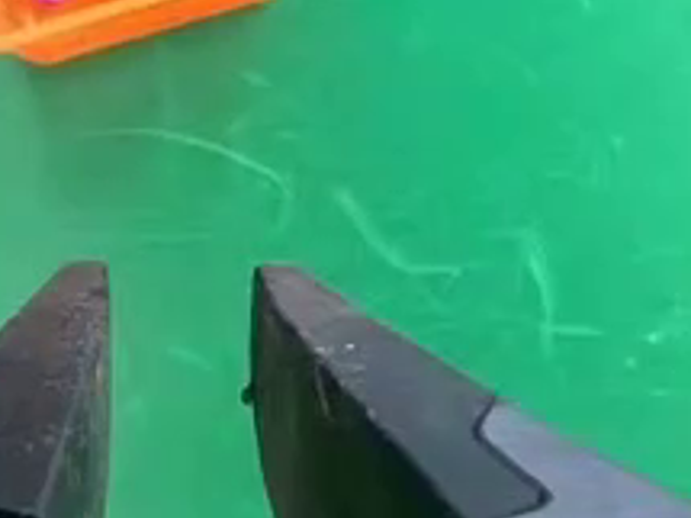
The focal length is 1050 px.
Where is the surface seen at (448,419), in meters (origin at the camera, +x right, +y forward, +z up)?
(0.006, 0.077, -0.011)

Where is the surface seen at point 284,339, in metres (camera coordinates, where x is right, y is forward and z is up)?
(-0.006, 0.093, -0.007)

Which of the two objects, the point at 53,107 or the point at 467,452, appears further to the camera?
the point at 53,107

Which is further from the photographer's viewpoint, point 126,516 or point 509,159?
point 509,159

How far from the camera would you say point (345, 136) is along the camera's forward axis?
0.361 metres

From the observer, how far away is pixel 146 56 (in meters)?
0.359

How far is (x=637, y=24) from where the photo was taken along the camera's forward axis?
0.378 meters

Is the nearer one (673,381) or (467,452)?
(467,452)

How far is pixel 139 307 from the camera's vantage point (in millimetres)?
343

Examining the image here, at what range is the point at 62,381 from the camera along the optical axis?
7.7cm

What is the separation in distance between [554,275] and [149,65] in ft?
0.491

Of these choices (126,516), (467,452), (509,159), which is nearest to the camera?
(467,452)

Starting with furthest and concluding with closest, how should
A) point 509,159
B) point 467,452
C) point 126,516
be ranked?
point 509,159, point 126,516, point 467,452

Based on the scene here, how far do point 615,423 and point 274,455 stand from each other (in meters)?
0.269

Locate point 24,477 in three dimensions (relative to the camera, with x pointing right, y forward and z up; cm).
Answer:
(-2.0, 6.3, -1.3)

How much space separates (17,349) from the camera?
8.1cm

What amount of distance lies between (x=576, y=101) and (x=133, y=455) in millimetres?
187

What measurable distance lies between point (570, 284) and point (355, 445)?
287 millimetres

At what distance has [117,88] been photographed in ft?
1.168

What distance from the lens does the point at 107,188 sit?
349mm

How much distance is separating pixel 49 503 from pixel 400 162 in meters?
0.305

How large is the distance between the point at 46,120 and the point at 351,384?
295 millimetres

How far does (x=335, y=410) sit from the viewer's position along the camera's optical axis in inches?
3.24
